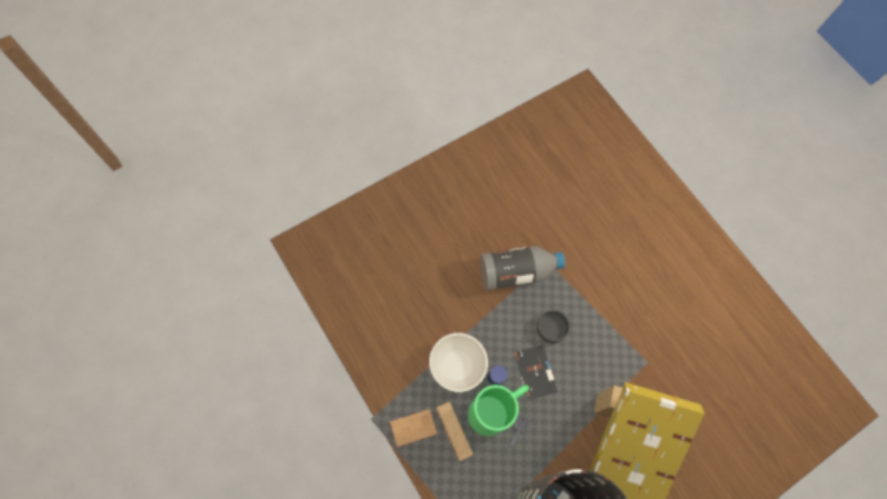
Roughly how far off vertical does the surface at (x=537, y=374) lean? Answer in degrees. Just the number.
90

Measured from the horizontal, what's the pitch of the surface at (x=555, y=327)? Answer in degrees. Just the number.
0

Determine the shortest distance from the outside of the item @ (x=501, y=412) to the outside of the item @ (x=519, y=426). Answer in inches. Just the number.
0.4

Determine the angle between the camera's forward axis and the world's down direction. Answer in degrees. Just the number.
21

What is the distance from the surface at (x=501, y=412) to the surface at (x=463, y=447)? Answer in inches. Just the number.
3.6

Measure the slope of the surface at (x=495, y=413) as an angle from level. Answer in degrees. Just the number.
0

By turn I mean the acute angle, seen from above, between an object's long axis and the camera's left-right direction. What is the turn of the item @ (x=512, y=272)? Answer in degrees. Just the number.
10

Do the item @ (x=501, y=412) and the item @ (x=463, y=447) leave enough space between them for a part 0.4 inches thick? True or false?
true

